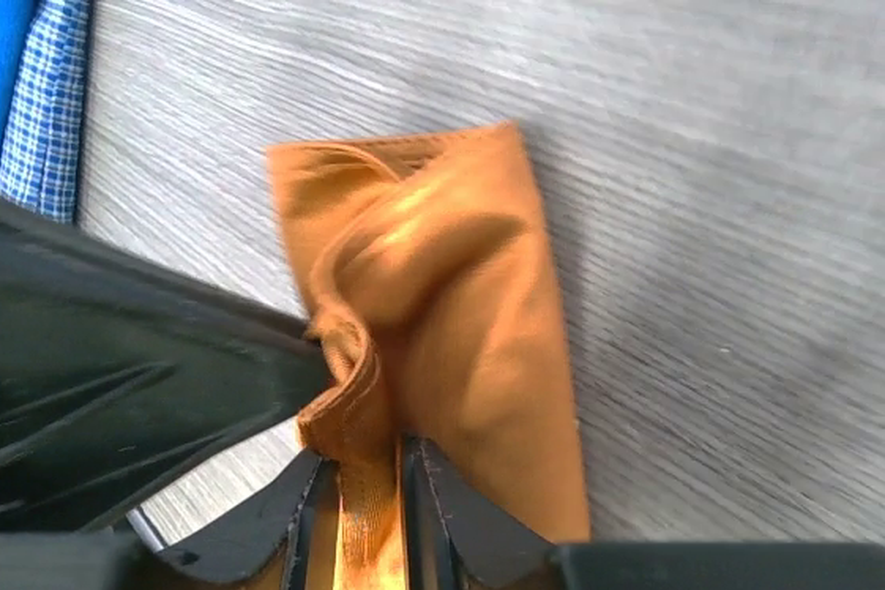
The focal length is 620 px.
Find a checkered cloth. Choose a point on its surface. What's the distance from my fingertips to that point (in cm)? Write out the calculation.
Where the fingertips would meet: pixel (370, 452), depth ≈ 14.9 cm
Checkered cloth: pixel (38, 172), depth ≈ 28.9 cm
Forward = object depth - fingertip depth = 28.9 - 14.9 = 14.0 cm
Right of the fingertips ≈ -16.0 cm
Down from the fingertips ≈ -11.5 cm
Total distance = √(forward² + right² + down²) = √(14.0² + (-16.0)² + (-11.5)²) = 24.2 cm
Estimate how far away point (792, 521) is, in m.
0.11
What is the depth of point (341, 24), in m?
0.17
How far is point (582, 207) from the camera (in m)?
0.13
